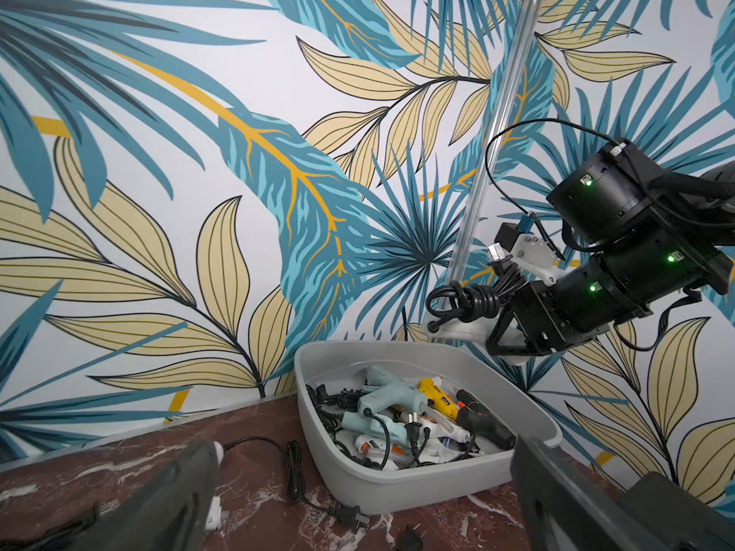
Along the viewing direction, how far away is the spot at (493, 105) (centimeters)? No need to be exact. 83 centimeters
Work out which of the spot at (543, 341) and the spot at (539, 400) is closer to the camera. the spot at (543, 341)
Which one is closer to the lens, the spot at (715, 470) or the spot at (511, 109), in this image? the spot at (715, 470)
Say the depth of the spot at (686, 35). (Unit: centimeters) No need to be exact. 58 centimeters
